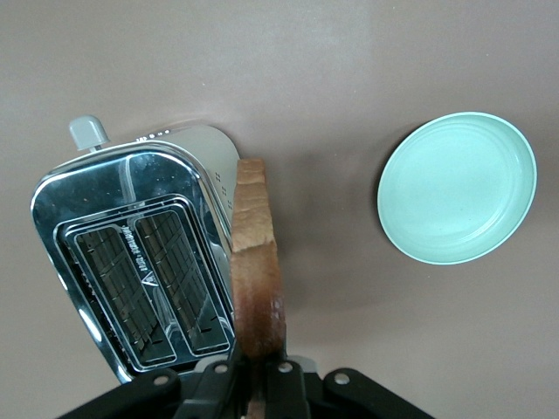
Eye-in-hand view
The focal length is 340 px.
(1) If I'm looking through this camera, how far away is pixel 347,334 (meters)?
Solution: About 0.524 meters.
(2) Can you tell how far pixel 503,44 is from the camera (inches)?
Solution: It's about 15.3 inches away.
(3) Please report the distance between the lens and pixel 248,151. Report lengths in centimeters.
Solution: Around 42.9 centimeters.
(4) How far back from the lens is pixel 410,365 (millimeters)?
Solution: The depth is 544 millimeters.
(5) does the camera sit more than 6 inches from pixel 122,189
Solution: Yes
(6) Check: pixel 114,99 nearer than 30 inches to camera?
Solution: Yes
